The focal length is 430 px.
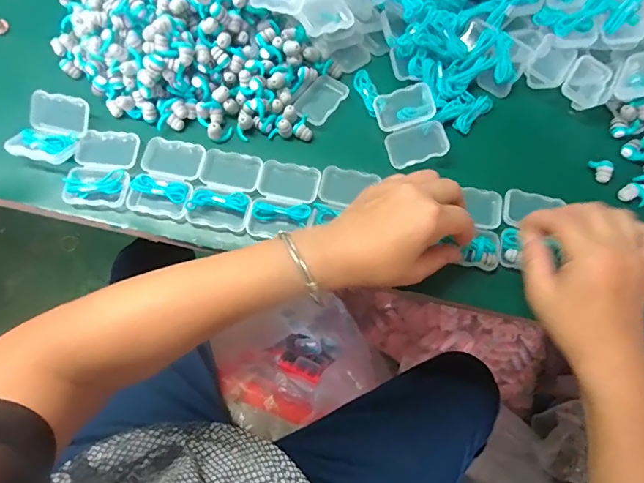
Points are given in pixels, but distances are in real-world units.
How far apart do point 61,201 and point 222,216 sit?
14.5cm

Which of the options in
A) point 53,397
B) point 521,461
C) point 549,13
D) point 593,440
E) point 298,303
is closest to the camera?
point 53,397

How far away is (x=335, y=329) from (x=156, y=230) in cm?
57.6

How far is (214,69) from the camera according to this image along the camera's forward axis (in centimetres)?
41.2

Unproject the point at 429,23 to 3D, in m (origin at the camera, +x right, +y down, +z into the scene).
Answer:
(0.105, -0.212, 0.418)

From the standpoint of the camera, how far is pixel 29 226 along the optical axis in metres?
1.124

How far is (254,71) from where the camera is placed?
0.414 m

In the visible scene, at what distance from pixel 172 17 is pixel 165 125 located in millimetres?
96

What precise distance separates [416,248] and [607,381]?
15.1cm

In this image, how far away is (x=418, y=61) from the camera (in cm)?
43.2

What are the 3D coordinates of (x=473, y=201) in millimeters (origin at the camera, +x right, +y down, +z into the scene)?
(142, -38, 403)

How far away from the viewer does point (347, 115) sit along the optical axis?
42.9 centimetres

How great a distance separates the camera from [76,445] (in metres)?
0.436

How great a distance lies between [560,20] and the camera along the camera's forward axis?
416 millimetres

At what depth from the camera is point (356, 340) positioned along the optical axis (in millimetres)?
892

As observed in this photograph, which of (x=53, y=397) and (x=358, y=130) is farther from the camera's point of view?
(x=358, y=130)

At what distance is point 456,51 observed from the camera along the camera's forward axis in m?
0.426

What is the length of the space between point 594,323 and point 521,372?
81.0cm

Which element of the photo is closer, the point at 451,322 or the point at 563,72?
the point at 563,72

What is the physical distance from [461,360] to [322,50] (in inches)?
17.50

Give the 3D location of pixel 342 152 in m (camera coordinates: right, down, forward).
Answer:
(0.021, -0.089, 0.430)

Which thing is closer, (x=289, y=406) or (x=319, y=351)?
(x=289, y=406)

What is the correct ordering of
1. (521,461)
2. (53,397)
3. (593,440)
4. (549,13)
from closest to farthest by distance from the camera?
(53,397)
(593,440)
(549,13)
(521,461)
